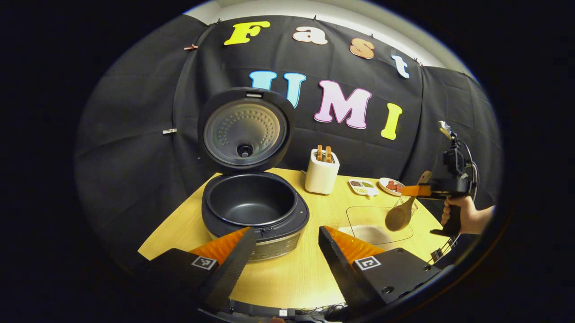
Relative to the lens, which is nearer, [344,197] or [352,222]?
[352,222]

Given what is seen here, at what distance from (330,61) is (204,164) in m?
1.164

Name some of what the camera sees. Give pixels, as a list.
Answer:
- clear rice tray [377, 220]

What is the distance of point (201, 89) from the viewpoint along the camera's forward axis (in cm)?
68.2

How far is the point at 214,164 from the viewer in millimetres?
353

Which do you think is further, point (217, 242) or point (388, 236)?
point (388, 236)

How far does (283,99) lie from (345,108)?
633mm

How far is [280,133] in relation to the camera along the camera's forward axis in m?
0.369

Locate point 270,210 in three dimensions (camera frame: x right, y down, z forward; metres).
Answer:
(-0.052, 0.157, 0.414)

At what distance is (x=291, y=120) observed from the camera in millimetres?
336

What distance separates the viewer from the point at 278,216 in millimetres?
391

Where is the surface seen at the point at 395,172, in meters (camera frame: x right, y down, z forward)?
(0.858, 0.067, 0.903)

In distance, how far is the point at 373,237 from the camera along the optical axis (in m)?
0.371

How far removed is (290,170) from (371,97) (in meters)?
0.761

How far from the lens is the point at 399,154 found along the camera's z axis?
0.848 m

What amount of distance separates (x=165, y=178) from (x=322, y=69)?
1.258m

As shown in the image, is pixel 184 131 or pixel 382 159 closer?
pixel 184 131

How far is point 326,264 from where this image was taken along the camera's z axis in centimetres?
28.1
